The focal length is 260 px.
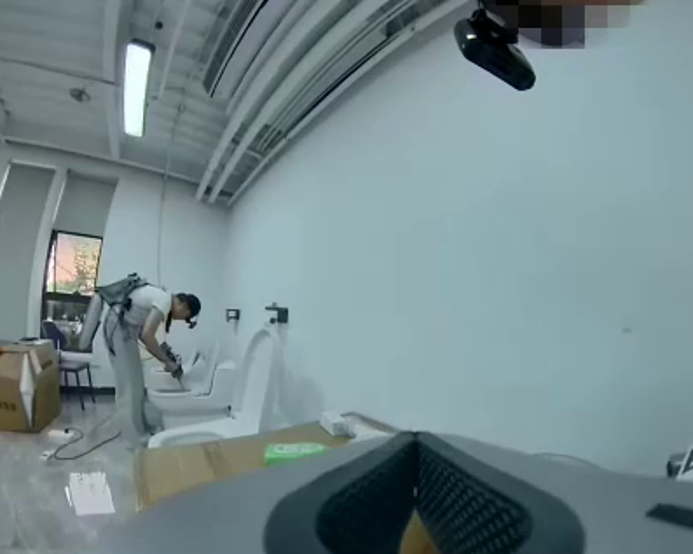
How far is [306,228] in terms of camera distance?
164.3 cm

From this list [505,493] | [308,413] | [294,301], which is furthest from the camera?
[294,301]

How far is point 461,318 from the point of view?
0.73 meters

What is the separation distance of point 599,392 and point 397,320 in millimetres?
677

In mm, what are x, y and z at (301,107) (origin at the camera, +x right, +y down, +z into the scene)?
(-383, -1268, 1868)

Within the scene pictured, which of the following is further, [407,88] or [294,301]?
[294,301]

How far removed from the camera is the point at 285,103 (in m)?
1.84

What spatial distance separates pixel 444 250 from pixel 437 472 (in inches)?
32.09

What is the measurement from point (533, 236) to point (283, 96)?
1.81m

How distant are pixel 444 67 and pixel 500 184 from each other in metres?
0.70

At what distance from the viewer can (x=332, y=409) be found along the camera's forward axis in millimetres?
1160

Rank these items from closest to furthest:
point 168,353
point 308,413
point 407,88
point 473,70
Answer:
point 473,70 < point 407,88 < point 308,413 < point 168,353

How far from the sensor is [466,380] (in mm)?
673

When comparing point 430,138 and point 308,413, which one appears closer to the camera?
point 430,138

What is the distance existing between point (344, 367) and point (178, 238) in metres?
3.09

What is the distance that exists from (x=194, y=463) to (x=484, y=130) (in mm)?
1313

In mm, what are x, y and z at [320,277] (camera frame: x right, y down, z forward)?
(-139, -1, 1416)

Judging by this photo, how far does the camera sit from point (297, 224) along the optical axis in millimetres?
1749

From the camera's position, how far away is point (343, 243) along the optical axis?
129.7 centimetres

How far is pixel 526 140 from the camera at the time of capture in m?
0.63

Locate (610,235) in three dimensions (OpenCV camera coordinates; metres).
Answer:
(0.607, -0.118, 0.426)

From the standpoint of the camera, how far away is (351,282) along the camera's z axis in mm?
1191

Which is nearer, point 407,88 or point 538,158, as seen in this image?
point 538,158
